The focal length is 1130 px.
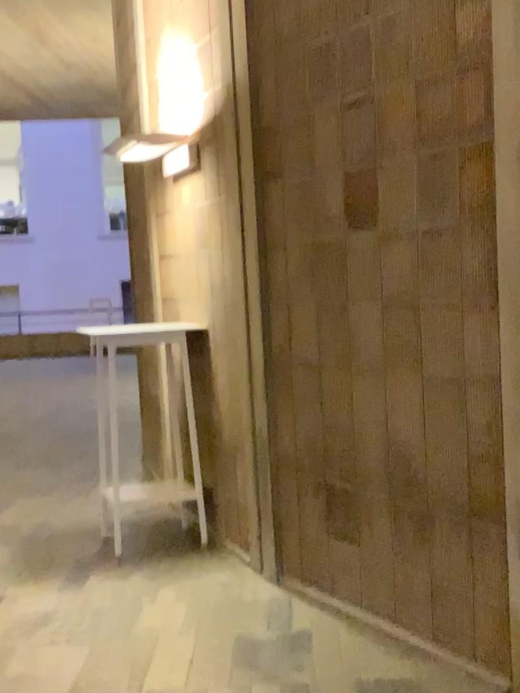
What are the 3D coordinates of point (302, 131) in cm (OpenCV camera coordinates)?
(18, -87, 461)

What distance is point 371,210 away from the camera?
4.17 metres

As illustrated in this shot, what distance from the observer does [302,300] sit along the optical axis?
4.69m

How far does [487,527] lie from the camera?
3.67 m

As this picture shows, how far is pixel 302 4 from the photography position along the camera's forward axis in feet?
14.9

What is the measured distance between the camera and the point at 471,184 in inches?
143

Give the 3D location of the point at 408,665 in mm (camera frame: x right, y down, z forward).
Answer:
(548, 1178, 4101)

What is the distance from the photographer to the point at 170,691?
395cm

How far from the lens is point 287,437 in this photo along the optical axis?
494 cm

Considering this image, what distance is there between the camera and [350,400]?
173 inches

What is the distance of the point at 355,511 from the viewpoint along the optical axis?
4.45m
